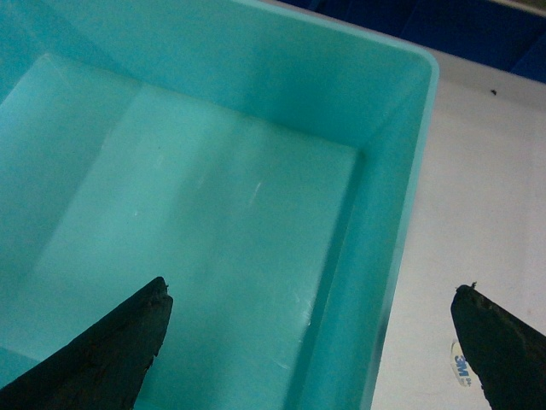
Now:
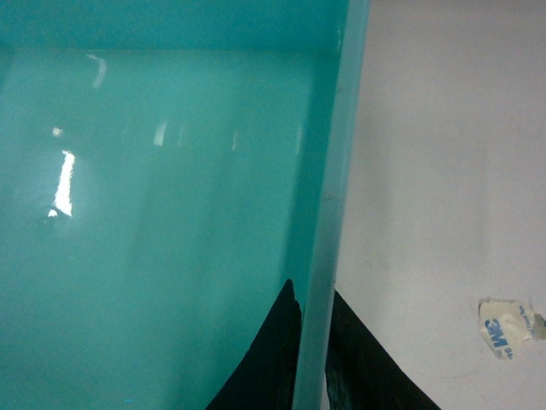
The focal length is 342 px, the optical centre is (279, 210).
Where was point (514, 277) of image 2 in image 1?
hidden
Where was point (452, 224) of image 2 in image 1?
[442, 279]
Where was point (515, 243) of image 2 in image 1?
hidden
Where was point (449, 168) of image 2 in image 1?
[445, 236]
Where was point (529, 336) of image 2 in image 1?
hidden
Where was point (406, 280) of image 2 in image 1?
[403, 315]
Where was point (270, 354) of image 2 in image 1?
on the gripper
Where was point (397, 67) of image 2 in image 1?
hidden
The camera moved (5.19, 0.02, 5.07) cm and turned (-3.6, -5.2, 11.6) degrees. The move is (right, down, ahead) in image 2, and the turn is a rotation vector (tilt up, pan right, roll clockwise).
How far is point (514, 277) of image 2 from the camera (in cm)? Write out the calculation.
In image 1: hidden, so can't triangulate
Estimated depth ≈ 17.8 cm
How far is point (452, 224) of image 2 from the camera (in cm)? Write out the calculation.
In image 1: (442, 279)
Lens distortion: small
Corrected for the turn = (442, 279) rotated by (3.6, 5.2, -11.6) degrees = (489, 221)
Parallax in x = 489 - 452 = 37 px
Pixels from centre = 489 - 279 = 210 px
Depth = (focal length × move right - pixels from centre × move ahead) / parallax = (342 × 5.19 - 210 × 5.07) / 37 = (1774.98 - 1064.7) / 37 = 710.28 / 37 = 19.2 cm
